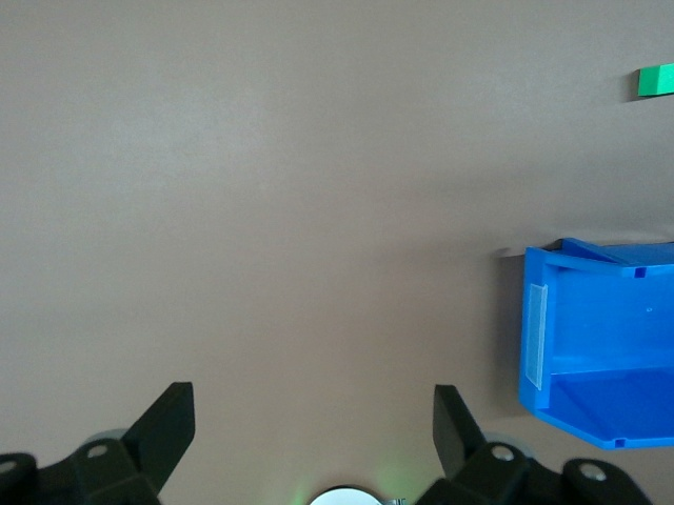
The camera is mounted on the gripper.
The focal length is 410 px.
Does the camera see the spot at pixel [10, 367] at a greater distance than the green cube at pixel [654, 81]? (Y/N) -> Y
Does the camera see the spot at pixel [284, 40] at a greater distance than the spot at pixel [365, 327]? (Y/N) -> N
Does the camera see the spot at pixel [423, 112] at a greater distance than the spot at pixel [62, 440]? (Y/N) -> N
